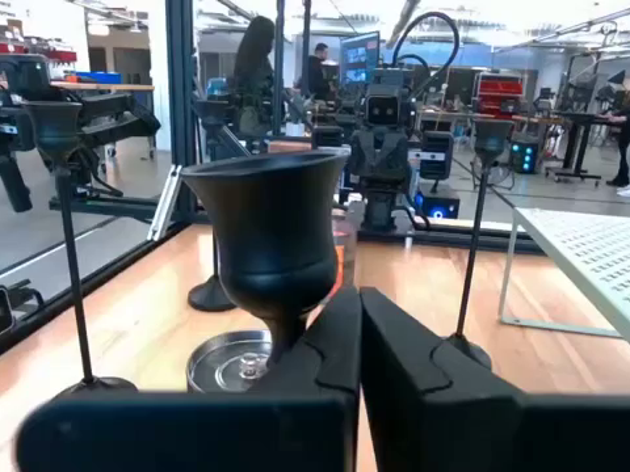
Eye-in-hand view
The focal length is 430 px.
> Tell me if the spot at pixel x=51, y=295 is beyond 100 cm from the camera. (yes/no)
no
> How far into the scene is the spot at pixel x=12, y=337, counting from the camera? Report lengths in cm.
roughly 41.8 cm
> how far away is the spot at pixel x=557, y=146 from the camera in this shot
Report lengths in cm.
roughly 461.2 cm
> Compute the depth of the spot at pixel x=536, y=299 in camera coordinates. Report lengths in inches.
roughly 22.1 in
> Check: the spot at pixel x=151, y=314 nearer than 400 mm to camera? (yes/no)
no
